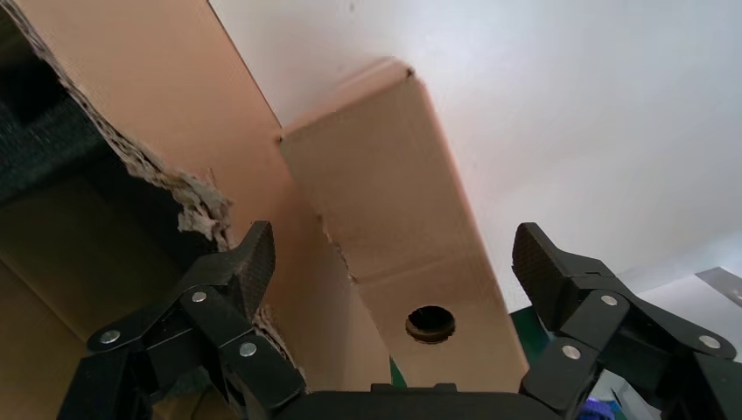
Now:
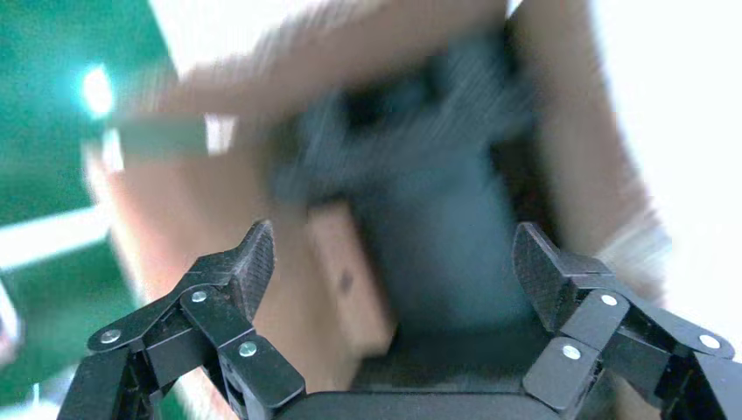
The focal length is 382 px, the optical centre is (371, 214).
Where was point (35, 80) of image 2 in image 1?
out of view
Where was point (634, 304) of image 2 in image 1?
on the gripper
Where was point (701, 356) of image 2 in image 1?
on the gripper
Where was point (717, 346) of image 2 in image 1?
on the gripper
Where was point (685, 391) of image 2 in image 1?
on the gripper
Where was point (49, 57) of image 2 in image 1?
out of view
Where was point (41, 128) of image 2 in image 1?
out of view
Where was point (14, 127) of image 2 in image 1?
out of view
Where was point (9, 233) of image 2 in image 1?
out of view
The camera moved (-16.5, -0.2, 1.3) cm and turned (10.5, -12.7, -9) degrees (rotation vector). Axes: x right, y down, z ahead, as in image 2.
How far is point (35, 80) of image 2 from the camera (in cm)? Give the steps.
Match in image 1: out of view, so can't triangulate
Estimated depth ≈ 40.6 cm
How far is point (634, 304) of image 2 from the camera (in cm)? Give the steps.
Match in image 1: it moves with the camera, so can't triangulate
Estimated depth ≈ 10.5 cm
